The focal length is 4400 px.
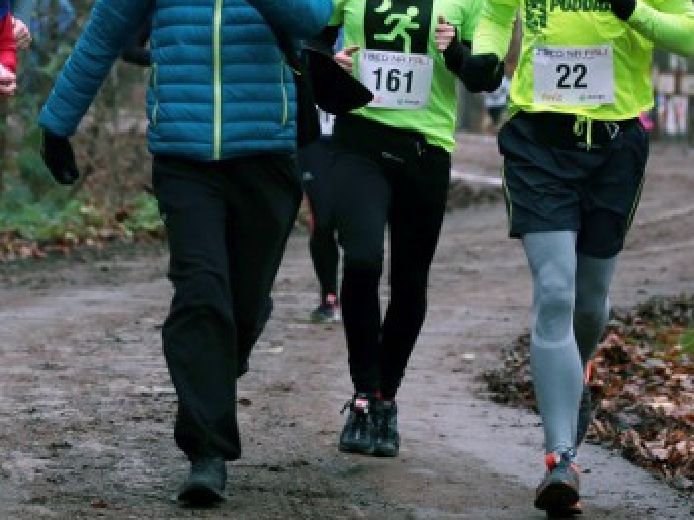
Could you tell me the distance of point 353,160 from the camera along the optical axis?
16.5 metres

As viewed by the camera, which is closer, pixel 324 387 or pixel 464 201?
pixel 324 387

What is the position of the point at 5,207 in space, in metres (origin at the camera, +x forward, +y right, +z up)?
(38.05, -2.96, 0.45)

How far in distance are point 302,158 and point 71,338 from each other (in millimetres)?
2579

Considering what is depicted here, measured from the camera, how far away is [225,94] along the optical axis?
1414cm

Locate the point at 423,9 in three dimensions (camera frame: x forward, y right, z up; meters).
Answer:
(16.74, 0.29, 0.95)

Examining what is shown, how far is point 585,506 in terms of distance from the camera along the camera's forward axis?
14335mm

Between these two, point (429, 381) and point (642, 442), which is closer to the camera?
point (642, 442)

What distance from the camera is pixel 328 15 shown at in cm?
1429

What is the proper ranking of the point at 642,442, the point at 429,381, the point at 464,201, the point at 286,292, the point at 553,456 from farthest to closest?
1. the point at 464,201
2. the point at 286,292
3. the point at 429,381
4. the point at 642,442
5. the point at 553,456

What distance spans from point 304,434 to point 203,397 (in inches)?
120

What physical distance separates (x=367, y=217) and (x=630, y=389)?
13.0 ft

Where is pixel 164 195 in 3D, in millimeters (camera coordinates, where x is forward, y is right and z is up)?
(14347, -594, 211)

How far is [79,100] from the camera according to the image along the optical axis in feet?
47.5

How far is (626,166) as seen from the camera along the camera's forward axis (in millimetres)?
14418

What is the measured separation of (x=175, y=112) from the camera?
1418 centimetres

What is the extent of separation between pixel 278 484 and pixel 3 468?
3.05 feet

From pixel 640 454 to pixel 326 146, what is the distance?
5.90 ft

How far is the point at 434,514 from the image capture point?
13763 mm

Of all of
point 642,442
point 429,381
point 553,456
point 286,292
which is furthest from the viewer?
point 286,292

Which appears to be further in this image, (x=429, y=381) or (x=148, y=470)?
(x=429, y=381)

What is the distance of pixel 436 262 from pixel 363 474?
1883 centimetres

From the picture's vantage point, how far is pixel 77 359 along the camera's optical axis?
20996 millimetres
